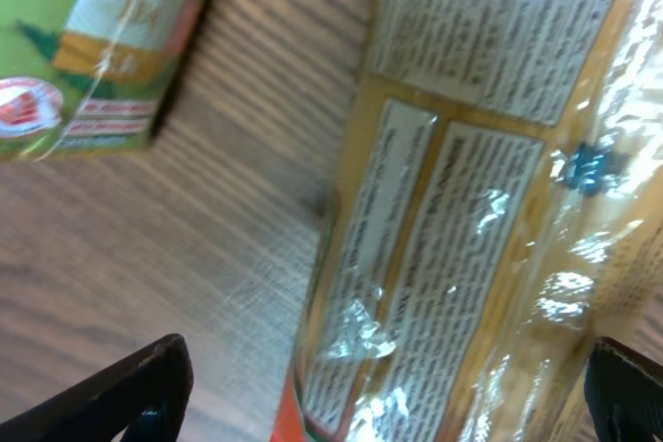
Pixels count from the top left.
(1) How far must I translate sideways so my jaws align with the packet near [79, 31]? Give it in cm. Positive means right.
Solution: -6.0
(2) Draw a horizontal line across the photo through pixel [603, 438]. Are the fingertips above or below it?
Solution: above
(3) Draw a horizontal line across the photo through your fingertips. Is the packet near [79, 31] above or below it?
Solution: above
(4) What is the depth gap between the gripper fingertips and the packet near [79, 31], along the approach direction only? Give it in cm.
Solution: 1.8
